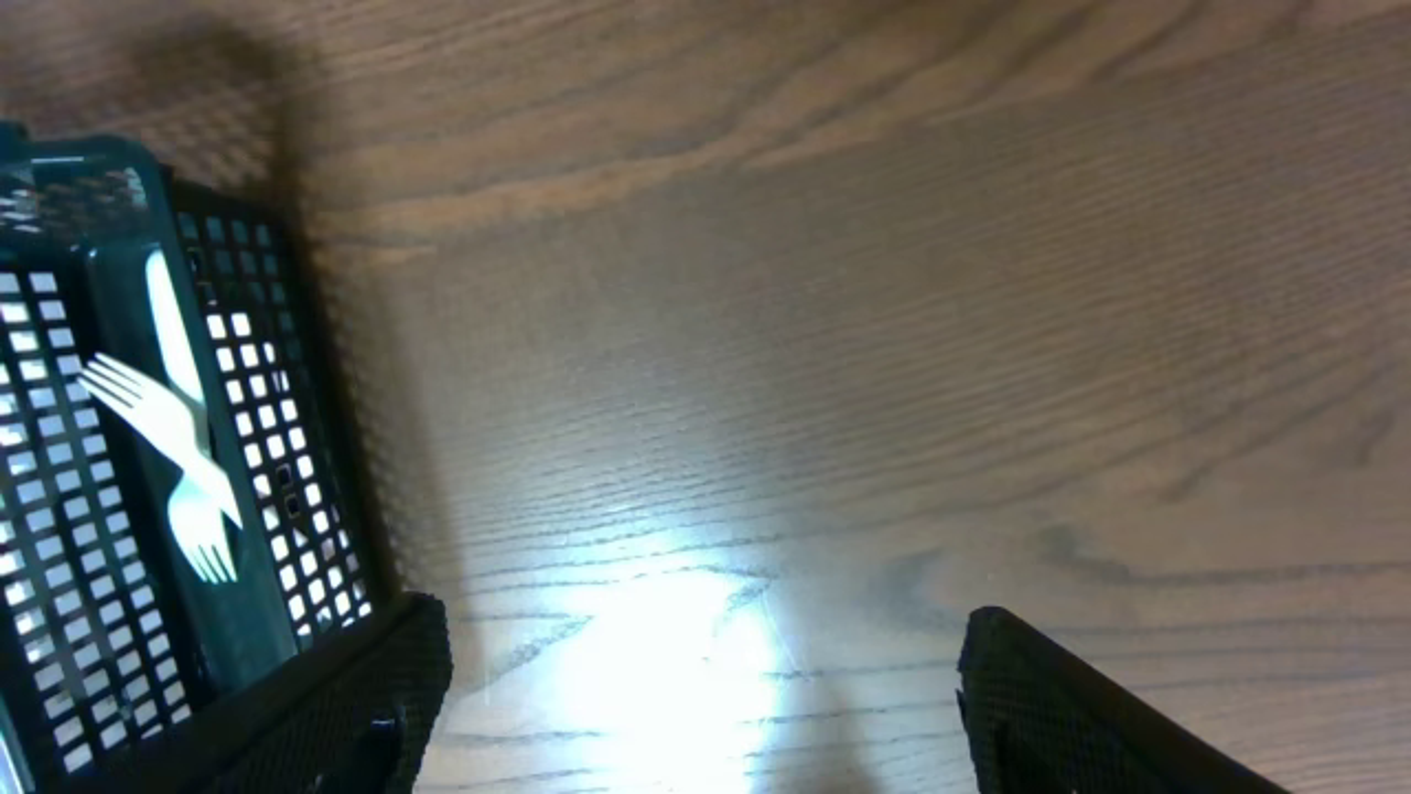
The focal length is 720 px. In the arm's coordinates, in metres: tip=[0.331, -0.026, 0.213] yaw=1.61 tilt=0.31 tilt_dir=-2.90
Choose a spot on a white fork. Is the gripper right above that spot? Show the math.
White fork: pixel (128, 393)
Where the gripper would land: (733, 408)
Gap right in the image ≈ -0.271 m
Gap up in the image ≈ 0.005 m
Image right, in the arm's axes = (cos(yaw), sin(yaw)) = (cos(1.61), sin(1.61)) = (-0.039, 0.999)
Image up, in the arm's axes = (-sin(yaw), cos(yaw)) = (-0.999, -0.039)
Move = gap right × image right + gap up × image up = -0.271 × (-0.039, 0.999) + 0.005 × (-0.999, -0.039) = (0.006, -0.271) m
Goal = tip + move = (0.331, -0.026) + (0.006, -0.271) = (0.337, -0.297) m
Length of the move = √(0.006² + (-0.271)²) = 0.271 m
Lined up (within 0.02 m)? 0.271 ≥ 0.02, so no
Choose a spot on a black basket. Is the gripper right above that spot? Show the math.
Black basket: pixel (135, 640)
Where the gripper would land: (733, 408)
Gap right in the image ≈ -0.269 m
Gap up in the image ≈ -0.107 m
Image right, in the arm's axes = (cos(yaw), sin(yaw)) = (cos(1.61), sin(1.61)) = (-0.039, 0.999)
Image up, in the arm's axes = (-sin(yaw), cos(yaw)) = (-0.999, -0.039)
Move = gap right × image right + gap up × image up = -0.269 × (-0.039, 0.999) + (-0.107) × (-0.999, -0.039) = (0.117, -0.265) m
Goal = tip + move = (0.331, -0.026) + (0.117, -0.265) = (0.448, -0.291) m
Length of the move = √(0.117² + (-0.265)²) = 0.290 m
Lined up (within 0.02 m)? 0.290 ≥ 0.02, so no
